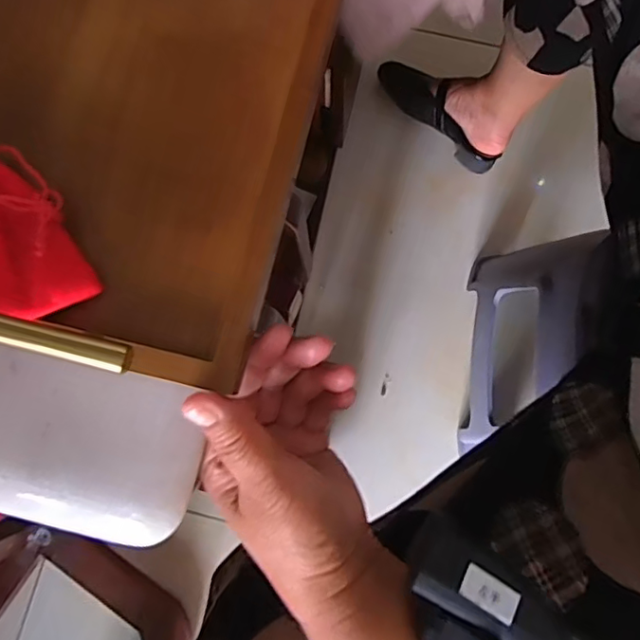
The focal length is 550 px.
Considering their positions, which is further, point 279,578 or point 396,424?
point 396,424

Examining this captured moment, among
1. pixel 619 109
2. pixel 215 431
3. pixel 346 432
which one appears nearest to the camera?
pixel 215 431

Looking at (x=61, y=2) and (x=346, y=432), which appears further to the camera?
(x=346, y=432)

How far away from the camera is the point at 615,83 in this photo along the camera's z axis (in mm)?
426

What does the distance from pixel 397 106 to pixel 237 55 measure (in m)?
0.572

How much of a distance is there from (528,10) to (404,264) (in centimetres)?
37.2

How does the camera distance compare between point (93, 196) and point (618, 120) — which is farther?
point (618, 120)

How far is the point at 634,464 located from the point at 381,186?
0.534m

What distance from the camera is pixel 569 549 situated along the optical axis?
1.124 ft

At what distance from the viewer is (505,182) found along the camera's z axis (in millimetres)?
798

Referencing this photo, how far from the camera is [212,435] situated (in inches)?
9.90

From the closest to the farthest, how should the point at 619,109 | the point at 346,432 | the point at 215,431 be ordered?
the point at 215,431, the point at 619,109, the point at 346,432

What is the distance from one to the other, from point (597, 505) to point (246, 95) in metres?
0.318

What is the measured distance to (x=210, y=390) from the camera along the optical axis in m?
0.249

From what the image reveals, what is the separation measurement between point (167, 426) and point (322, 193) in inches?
19.27

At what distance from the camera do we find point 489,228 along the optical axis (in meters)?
0.800

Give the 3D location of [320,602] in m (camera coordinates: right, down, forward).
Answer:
(0.001, 0.122, 0.265)

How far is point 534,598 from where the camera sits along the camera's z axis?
0.838 feet

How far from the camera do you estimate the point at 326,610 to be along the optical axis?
264 millimetres

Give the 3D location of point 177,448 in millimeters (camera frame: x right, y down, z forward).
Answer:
(-67, 58, 272)

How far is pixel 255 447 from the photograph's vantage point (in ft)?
0.825

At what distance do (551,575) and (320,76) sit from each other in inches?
12.01

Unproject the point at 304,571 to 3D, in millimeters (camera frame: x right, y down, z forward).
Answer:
(-7, 108, 262)
